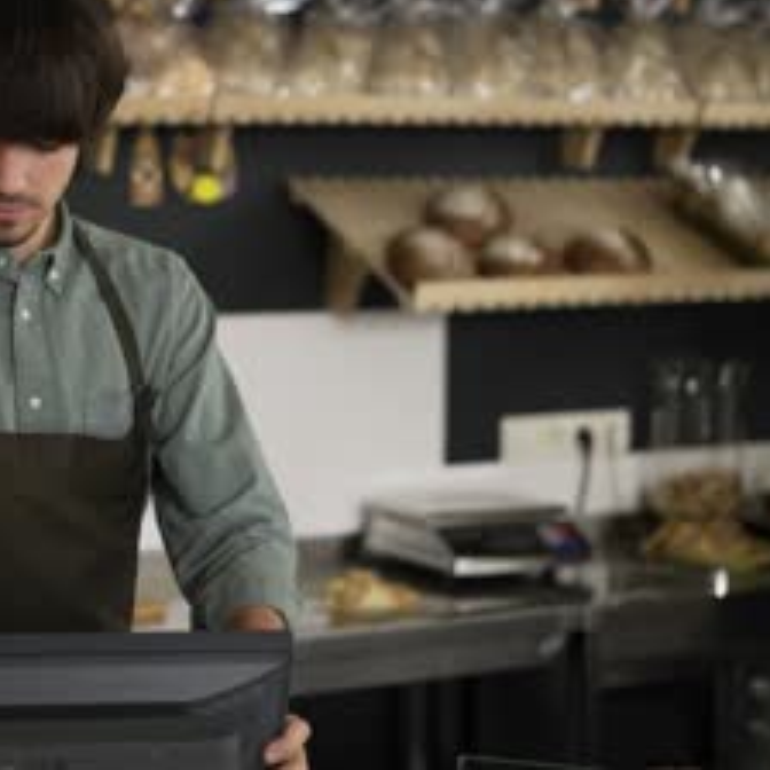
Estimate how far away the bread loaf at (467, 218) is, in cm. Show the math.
Endpoints: (423, 214), (510, 214)
Actual size ≈ 15.7 cm
Apparent size = 510 - 423 = 87 px
Focal length ≈ 2320 px
Distance = focal length × actual size / apparent size = 2320 × 15.7 / 87 = 418.7 cm
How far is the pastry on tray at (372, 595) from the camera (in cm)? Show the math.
Endpoints: (324, 605), (419, 594)
Actual size ≈ 15.9 cm
Apparent size = √((419 - 324)² + (605 - 594)²) = 96 px
Distance = focal length × actual size / apparent size = 2320 × 15.9 / 96 = 384.2 cm
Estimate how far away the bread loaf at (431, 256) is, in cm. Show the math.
Endpoints: (385, 259), (474, 259)
Actual size ≈ 15.4 cm
Apparent size = 474 - 385 = 89 px
Distance = focal length × actual size / apparent size = 2320 × 15.4 / 89 = 401.4 cm
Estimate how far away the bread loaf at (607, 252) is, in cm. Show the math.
Endpoints: (562, 257), (651, 257)
Actual size ≈ 16.3 cm
Apparent size = 651 - 562 = 89 px
Distance = focal length × actual size / apparent size = 2320 × 16.3 / 89 = 424.9 cm
